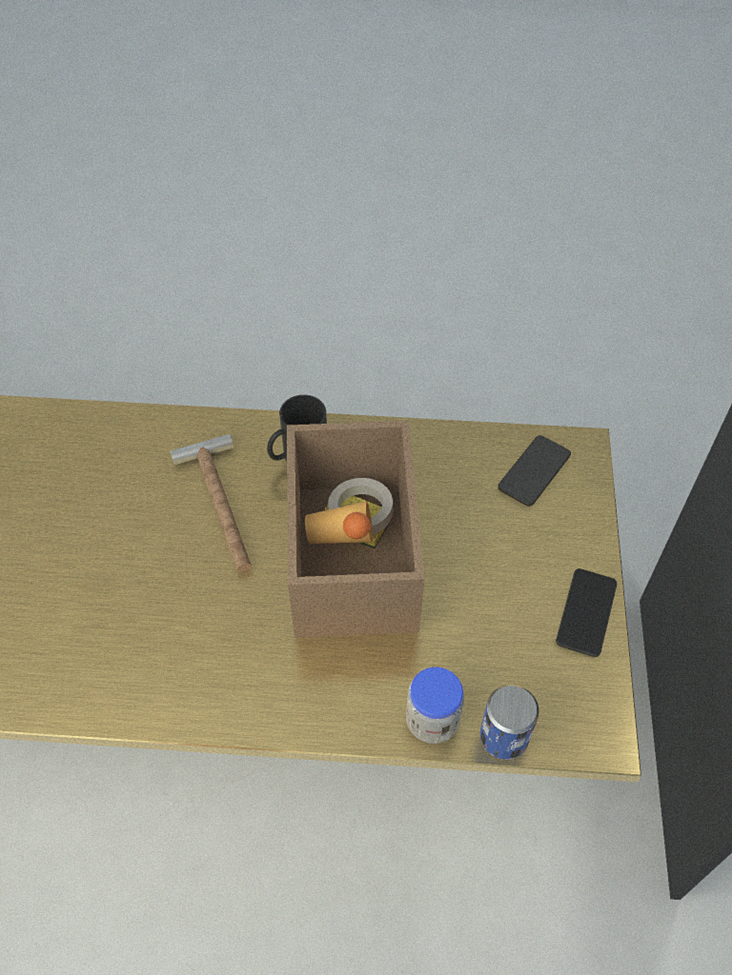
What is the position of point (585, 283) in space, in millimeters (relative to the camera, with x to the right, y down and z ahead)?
(665, -619, 2994)

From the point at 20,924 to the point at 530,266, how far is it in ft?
7.310

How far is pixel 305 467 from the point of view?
1694mm

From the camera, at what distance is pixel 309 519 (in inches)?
62.65

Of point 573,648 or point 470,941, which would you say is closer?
point 573,648

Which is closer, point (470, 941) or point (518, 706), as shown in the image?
point (518, 706)

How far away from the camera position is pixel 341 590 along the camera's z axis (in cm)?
146.6

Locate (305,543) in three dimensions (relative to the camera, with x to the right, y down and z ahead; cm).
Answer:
(-10.3, 9.5, 168.3)

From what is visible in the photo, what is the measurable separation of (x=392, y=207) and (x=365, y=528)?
1.930 metres

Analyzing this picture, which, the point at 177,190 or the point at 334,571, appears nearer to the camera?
the point at 334,571

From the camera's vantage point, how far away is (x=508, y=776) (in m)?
2.115

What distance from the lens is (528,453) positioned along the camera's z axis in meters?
1.788

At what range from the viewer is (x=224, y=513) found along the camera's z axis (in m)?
1.690

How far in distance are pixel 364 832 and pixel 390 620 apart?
71.0cm

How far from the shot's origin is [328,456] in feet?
5.481

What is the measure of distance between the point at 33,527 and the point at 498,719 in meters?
0.861

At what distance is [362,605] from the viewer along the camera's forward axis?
4.938 feet

